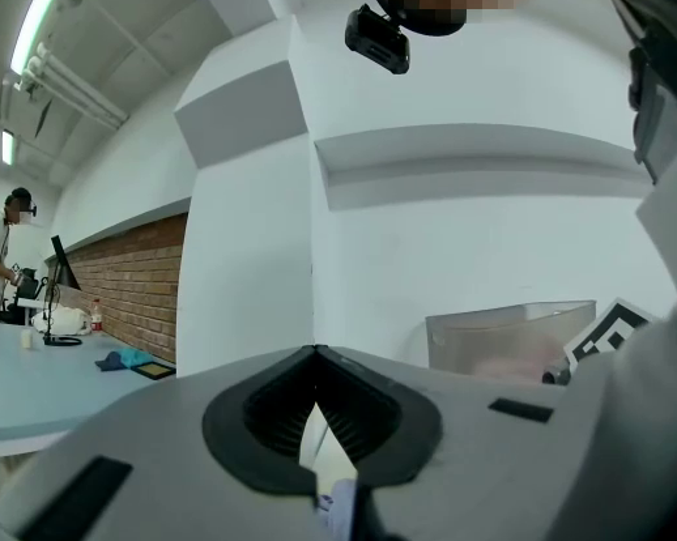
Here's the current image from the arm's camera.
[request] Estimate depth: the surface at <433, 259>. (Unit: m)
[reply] That's 0.536 m.
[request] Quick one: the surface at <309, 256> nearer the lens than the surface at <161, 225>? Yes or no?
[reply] Yes.
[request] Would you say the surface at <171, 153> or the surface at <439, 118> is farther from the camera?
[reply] The surface at <171, 153> is further away.
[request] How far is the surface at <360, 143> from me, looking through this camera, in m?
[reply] Roughly 0.485 m from the viewpoint.
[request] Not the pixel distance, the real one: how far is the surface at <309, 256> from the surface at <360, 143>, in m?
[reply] roughly 0.360 m
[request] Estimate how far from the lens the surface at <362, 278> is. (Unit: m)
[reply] Looks like 0.559 m.
